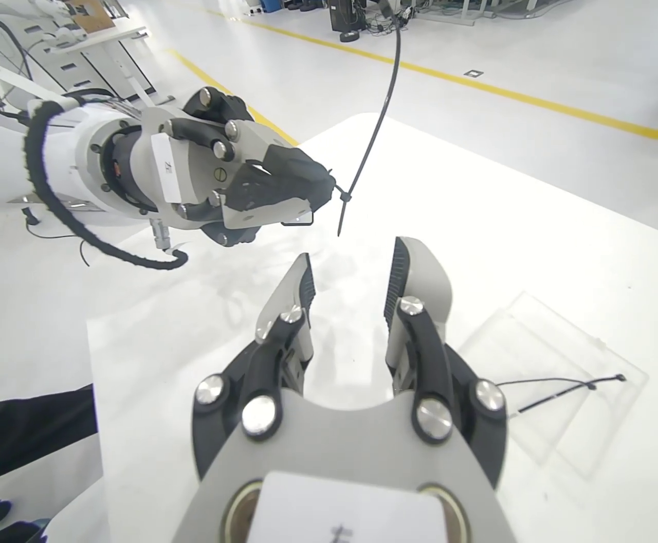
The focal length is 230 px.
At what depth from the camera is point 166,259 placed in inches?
13.52

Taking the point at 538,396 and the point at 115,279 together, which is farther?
the point at 115,279

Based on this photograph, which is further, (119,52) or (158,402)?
(119,52)

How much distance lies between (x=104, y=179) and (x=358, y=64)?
3.012 m

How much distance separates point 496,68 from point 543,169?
1.353 meters

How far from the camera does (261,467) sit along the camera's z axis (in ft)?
0.162

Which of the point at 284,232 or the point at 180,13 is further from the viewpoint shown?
the point at 180,13

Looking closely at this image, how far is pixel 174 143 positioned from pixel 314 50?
3641 millimetres

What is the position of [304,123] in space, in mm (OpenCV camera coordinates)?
(-367, -1080, 1886)

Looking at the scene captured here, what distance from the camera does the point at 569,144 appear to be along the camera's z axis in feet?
4.447

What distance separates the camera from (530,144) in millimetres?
1400

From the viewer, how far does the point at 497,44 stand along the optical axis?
222.8 cm

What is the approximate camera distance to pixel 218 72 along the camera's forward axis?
2.788 meters

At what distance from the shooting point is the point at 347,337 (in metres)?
0.250

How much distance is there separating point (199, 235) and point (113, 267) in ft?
0.414

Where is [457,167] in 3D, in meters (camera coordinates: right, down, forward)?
(0.185, -0.147, 0.390)

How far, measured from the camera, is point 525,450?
184mm

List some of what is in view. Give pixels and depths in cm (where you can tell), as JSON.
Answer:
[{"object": "tray", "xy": [566, 333], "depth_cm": 22.7}, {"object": "desk", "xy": [462, 206], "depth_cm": 33.9}, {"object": "zip tie", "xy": [380, 120]}]
